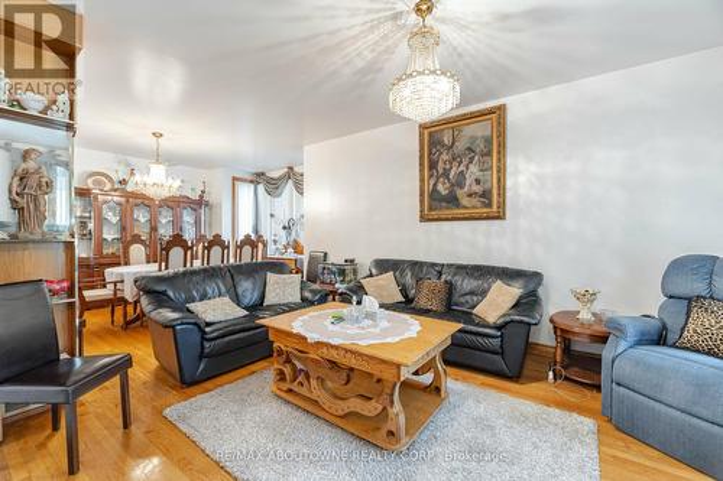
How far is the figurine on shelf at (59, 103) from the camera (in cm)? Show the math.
Edge pixels: (64, 90), (64, 120)
Real size ≈ 20.0 cm
Size in the image = 120 − 90 = 30 px
Focal length ≈ 320 px
Distance from the camera = focal length × real size / size in the image = 320 × 20.0 / 30 = 213.3 cm
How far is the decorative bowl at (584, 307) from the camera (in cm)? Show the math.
Edge pixels: (584, 288), (584, 322)
Real size ≈ 28.1 cm
Size in the image = 322 − 288 = 34 px
Distance from the camera = focal length × real size / size in the image = 320 × 28.1 / 34 = 264.5 cm
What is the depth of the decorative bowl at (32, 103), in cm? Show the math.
Edge pixels: (17, 96), (47, 105)
Real size ≈ 20.0 cm
Size in the image = √((47 − 17)² + (105 − 96)²) = 31 px
Distance from the camera = focal length × real size / size in the image = 320 × 20.0 / 31 = 206.5 cm
